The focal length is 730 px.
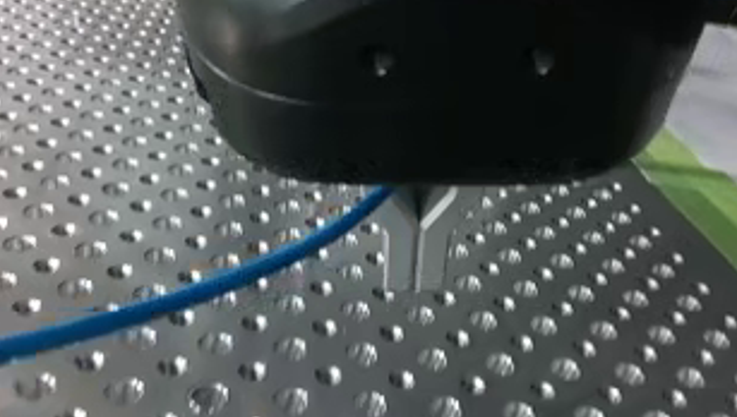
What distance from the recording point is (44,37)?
0.378 meters

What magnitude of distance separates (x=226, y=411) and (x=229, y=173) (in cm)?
12.7

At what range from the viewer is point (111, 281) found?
20.9 cm

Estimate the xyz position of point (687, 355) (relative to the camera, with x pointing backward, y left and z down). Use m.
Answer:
(-0.228, -0.100, 0.046)

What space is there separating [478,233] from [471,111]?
0.641ft

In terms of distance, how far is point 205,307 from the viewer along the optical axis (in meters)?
0.207

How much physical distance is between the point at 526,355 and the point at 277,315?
74 mm

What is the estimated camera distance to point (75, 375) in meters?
0.175

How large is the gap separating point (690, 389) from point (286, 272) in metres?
0.125

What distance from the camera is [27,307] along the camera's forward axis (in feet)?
0.644

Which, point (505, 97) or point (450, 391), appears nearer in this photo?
point (505, 97)

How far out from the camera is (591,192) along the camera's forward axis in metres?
0.325

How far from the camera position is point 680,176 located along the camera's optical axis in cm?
36.2

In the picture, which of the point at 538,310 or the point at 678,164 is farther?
the point at 678,164

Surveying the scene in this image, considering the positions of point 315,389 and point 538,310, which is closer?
point 315,389

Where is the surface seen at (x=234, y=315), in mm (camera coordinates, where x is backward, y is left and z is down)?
(-206, 38, 30)

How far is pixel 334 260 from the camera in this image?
0.241 m

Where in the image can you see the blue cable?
(142, 310)
